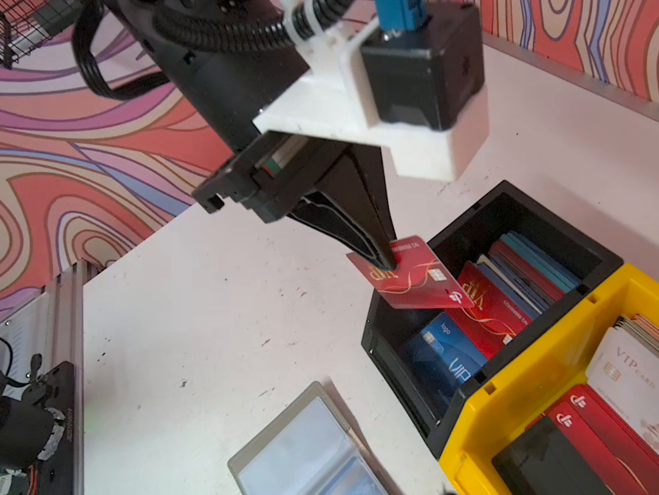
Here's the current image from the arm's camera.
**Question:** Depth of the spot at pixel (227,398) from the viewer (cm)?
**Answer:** approximately 45 cm

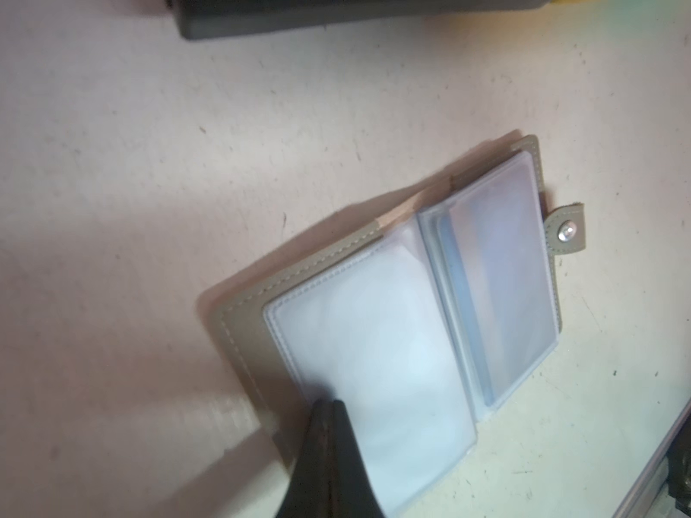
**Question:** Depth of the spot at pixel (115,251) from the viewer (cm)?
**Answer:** approximately 7 cm

